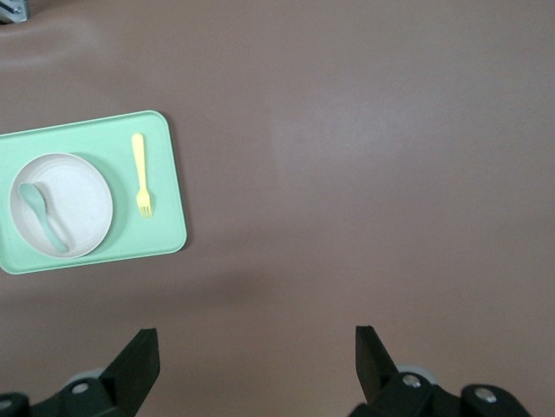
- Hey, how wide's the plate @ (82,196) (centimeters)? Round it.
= 20
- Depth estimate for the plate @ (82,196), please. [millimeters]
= 629
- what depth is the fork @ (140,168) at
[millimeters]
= 622
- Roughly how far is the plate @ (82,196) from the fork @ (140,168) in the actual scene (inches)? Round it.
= 5
